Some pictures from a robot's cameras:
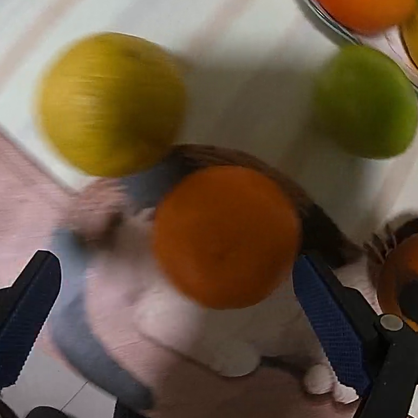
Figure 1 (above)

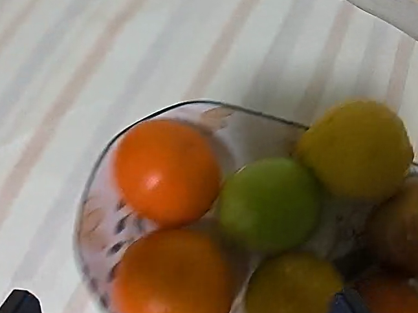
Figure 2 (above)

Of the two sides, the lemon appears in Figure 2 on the right.
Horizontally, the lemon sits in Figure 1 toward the left.
